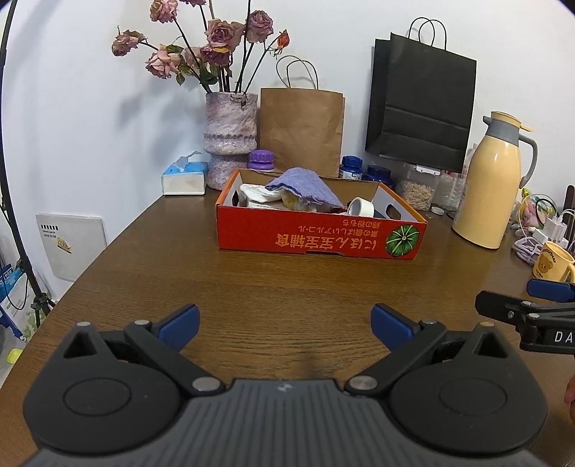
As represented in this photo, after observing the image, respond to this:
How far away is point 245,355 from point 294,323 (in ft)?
0.222

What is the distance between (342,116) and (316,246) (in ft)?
1.305

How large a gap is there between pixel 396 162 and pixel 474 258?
34.0 cm

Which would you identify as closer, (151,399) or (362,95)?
(151,399)

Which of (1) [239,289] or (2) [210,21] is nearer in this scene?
(1) [239,289]

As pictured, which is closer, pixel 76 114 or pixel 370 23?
pixel 370 23

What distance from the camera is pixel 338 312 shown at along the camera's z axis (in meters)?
0.298

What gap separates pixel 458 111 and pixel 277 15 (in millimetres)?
526

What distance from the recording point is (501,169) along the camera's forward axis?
42.3 cm

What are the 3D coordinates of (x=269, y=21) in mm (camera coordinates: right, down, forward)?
(-32, -429, 396)

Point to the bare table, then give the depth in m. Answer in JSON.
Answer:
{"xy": [280, 294], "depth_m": 0.320}

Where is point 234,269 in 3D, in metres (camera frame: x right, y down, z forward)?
(-0.069, 0.040, 0.356)

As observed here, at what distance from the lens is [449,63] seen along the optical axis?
0.469 m

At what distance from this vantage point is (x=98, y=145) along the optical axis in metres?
0.671

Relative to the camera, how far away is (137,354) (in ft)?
0.250

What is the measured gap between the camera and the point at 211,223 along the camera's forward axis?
0.473 metres

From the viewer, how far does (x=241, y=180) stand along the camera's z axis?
1.864 feet

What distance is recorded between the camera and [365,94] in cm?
62.4
